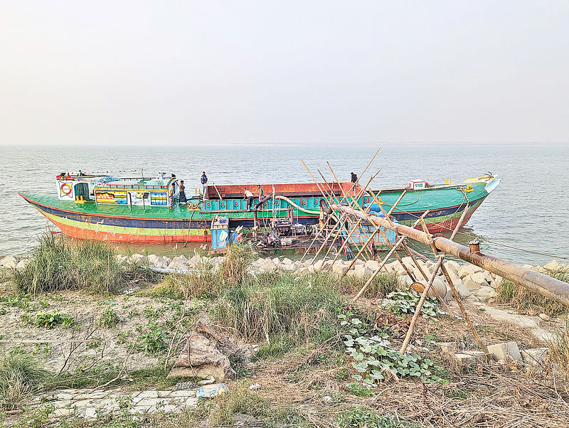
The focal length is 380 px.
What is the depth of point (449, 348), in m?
5.535
